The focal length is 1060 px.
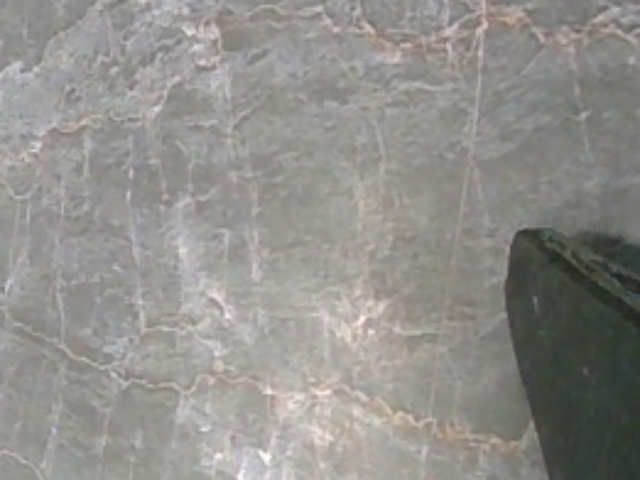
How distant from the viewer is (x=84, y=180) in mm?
240

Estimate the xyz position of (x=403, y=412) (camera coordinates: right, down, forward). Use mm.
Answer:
(13, 27, 174)

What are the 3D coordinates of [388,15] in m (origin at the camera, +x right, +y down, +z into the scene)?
(0.011, -0.038, 0.180)

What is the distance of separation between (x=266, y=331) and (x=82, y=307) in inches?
2.34

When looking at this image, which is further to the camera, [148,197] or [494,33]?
[148,197]

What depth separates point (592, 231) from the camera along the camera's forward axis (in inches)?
6.01

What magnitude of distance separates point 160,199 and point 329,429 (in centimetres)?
6.4

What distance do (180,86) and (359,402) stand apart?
7.8 cm

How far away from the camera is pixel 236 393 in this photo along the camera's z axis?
20.0cm

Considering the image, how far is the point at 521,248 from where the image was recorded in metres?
0.151

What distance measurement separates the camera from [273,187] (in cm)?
19.6

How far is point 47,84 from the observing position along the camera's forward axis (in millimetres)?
253

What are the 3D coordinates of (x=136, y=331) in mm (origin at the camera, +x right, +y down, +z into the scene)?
(-39, 19, 222)

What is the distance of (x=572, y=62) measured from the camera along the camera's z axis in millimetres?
156

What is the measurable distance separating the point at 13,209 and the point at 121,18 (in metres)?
0.059

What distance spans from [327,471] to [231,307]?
0.120ft

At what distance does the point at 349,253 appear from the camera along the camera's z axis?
18.3 centimetres

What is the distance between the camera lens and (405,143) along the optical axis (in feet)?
0.577
